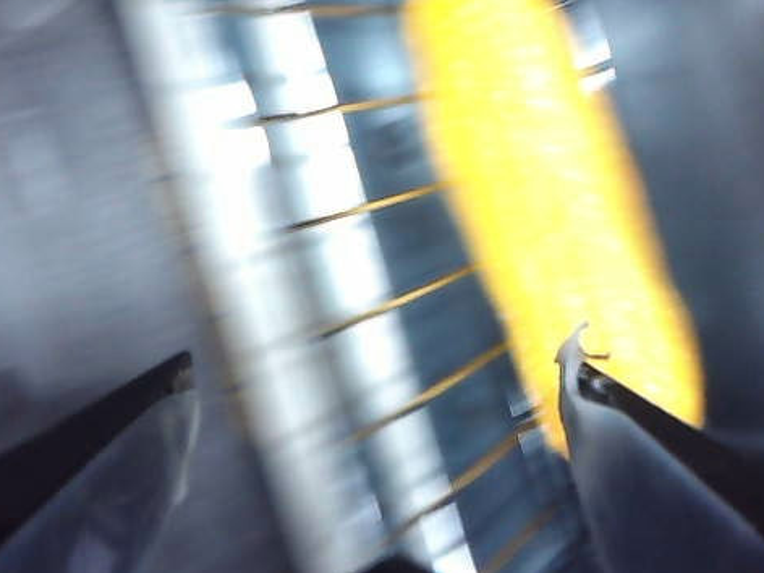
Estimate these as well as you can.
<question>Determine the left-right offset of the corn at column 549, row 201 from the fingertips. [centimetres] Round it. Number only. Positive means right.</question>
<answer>4</answer>
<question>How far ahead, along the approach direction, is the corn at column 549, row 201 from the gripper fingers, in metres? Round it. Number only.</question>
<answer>0.07</answer>
